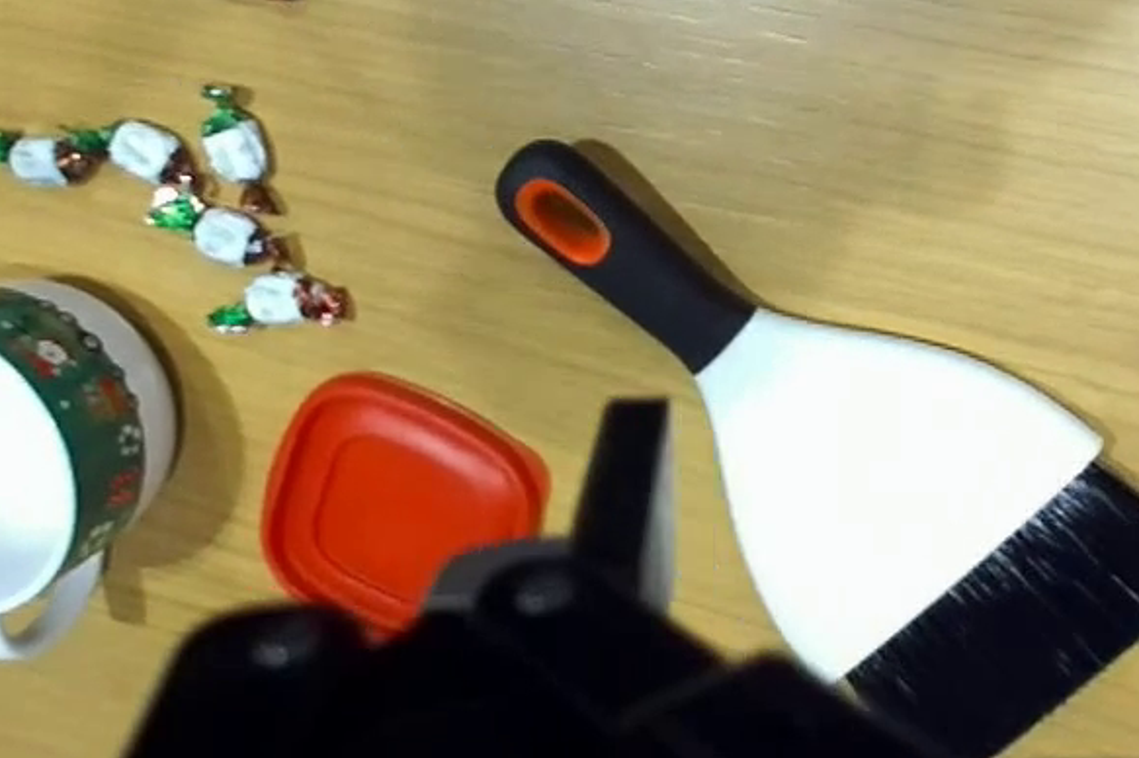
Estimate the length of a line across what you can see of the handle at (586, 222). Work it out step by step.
Actual span ≈ 10.4 cm
Opposite edges: (510, 159), (729, 341)
Span in pixels = √((729 - 510)² + (341 - 159)²) = 285 px
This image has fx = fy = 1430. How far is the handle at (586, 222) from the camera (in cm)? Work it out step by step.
Distance from the camera = focal length × actual span / span in pixels = 1430 × 10.4 / 285 = 52.2 cm
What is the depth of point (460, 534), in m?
0.593
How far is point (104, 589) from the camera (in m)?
0.645
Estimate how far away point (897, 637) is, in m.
0.563
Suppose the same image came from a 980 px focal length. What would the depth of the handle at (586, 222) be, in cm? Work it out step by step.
Distance from the camera = focal length × actual span / span in pixels = 980 × 10.4 / 285 = 35.8 cm
